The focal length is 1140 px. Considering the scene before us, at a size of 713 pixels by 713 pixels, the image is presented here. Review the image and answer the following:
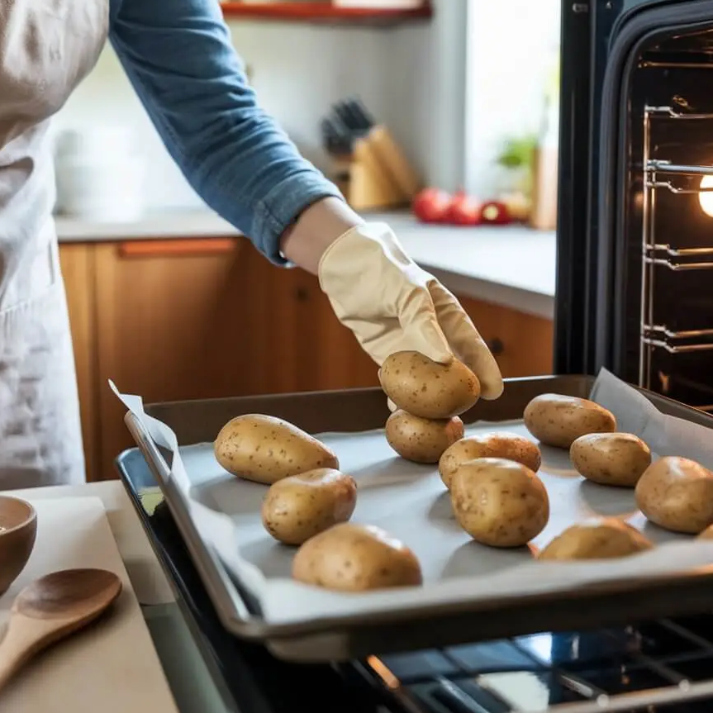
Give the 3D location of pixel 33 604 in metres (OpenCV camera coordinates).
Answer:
(-0.22, 0.17, 0.77)

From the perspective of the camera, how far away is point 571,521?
90 cm

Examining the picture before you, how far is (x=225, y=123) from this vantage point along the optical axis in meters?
1.35

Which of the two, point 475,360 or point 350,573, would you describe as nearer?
point 350,573

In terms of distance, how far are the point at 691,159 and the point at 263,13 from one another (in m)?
2.47

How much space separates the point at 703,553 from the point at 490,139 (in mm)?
2734

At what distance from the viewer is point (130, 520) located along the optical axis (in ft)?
3.29

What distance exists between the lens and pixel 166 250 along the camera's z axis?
2.87 meters

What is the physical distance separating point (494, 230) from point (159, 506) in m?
2.15

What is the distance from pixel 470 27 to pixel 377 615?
2847 millimetres

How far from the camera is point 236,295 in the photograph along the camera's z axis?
2.98 metres

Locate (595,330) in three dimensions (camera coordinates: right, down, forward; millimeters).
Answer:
(237, -25, 1128)

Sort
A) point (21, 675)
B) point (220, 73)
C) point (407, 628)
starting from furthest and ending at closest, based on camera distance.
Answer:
1. point (220, 73)
2. point (21, 675)
3. point (407, 628)

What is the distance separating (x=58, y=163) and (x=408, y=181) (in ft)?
3.48

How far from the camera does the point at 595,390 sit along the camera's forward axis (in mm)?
1122

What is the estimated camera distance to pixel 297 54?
361 cm

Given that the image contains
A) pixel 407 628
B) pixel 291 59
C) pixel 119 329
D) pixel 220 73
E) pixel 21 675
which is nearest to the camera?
pixel 407 628

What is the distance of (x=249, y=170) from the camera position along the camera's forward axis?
1.31 m

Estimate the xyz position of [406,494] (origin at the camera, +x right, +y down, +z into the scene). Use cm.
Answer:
(4, 12, 97)

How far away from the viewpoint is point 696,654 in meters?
0.68

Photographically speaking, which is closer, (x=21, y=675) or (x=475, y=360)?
(x=21, y=675)

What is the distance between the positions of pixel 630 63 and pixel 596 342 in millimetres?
274

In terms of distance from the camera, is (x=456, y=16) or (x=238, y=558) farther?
(x=456, y=16)
